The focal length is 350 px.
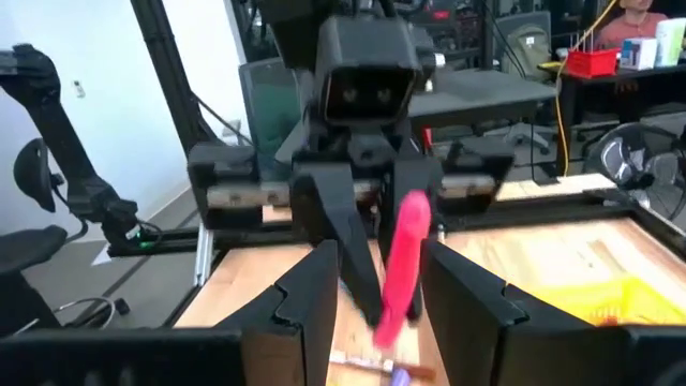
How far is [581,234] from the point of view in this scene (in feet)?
1.83

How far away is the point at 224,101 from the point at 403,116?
324.5 cm

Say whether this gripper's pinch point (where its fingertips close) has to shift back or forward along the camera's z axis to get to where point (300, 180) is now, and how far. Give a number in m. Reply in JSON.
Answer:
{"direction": "forward", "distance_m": 0.066}

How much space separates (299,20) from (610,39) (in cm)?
268.0

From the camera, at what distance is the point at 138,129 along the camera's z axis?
9.935 feet

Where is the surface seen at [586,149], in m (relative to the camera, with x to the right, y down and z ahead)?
(1.771, -0.318, 2.560)

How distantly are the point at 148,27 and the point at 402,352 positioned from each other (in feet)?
1.96

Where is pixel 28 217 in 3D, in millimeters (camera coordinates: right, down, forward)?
(-2454, 191, 2603)

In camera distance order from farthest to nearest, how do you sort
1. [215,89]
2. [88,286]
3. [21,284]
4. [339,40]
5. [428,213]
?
[215,89], [88,286], [21,284], [339,40], [428,213]

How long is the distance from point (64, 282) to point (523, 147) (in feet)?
12.52

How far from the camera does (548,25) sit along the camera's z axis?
315.5 centimetres

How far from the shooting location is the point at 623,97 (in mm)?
2491

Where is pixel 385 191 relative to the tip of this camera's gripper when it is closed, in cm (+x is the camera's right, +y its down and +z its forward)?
(0.9, -1.9, 8.6)

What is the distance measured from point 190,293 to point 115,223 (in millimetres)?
267

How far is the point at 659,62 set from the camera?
189.0 cm

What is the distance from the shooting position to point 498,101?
909mm

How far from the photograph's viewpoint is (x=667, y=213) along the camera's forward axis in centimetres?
176.6

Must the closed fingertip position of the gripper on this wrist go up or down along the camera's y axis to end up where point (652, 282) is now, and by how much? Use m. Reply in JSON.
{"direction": "down", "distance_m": 0.098}

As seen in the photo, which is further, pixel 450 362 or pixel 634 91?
pixel 634 91

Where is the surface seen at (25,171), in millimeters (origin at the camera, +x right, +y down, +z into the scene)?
(-1431, -93, 1504)

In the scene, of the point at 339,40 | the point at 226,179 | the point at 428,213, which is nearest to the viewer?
the point at 428,213

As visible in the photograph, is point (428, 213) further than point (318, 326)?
Yes

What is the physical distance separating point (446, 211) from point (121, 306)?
7.305 ft

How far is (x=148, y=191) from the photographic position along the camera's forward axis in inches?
124.13

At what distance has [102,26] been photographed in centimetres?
271.7

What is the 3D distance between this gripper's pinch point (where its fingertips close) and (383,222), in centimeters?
8.4
